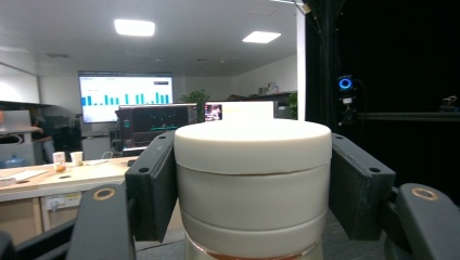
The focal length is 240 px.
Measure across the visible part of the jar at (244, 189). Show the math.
Physical size ≈ 4.9 cm
Edges: (178, 189), (328, 189)
Size in the image = 328 − 178 = 150 px
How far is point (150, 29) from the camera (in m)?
3.308
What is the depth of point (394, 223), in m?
0.064
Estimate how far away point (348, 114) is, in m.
1.219
